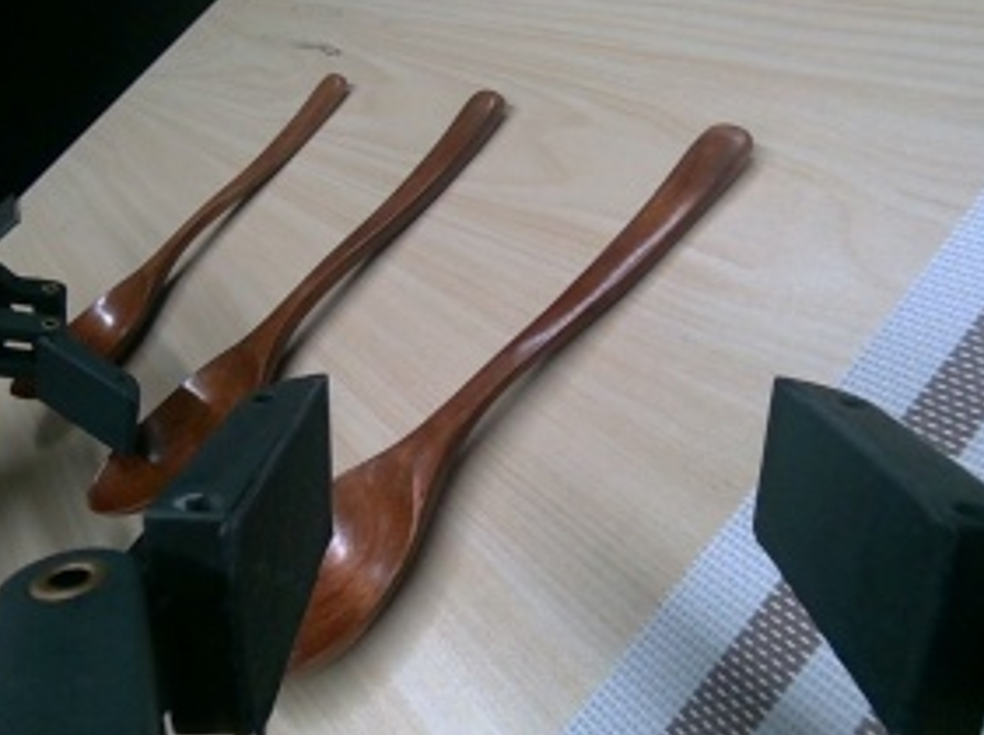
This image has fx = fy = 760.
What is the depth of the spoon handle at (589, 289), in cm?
19.0
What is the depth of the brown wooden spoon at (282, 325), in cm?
23.8
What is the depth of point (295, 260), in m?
0.275
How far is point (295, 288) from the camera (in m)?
0.243
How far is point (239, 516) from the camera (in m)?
0.070
